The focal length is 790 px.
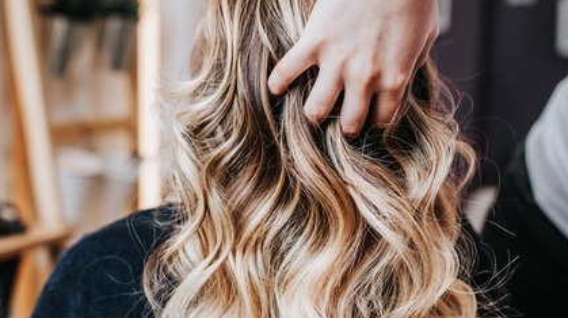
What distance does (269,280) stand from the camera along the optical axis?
2.38 ft

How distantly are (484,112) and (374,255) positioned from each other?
91.1 inches

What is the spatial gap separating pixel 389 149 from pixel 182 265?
22 centimetres

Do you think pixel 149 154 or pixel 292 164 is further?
pixel 149 154

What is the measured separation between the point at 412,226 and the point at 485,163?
2.14 meters

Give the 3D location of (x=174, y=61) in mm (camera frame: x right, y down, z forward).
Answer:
(-262, -232, 1896)

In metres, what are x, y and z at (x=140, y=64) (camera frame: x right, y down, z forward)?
(-0.33, -0.22, 1.84)

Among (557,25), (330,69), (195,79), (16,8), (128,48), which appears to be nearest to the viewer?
(330,69)

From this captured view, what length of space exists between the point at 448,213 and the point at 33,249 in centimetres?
98

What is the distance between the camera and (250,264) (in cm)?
72

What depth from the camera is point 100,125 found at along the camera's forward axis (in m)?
1.89

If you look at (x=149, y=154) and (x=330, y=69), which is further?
(x=149, y=154)

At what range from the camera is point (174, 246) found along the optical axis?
72 centimetres

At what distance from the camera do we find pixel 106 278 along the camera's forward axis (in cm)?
73

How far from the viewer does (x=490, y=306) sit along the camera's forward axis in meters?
0.84

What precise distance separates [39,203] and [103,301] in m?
0.88

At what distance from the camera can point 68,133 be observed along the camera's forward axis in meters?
1.82

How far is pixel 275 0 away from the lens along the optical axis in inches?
28.6

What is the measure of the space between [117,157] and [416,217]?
3.98ft

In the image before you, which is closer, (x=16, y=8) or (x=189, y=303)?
(x=189, y=303)

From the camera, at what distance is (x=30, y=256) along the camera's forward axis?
1.50 meters

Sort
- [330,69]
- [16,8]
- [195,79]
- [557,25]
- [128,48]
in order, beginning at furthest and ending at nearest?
[557,25], [128,48], [16,8], [195,79], [330,69]

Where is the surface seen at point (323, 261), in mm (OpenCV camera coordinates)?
(35, 93, 705)
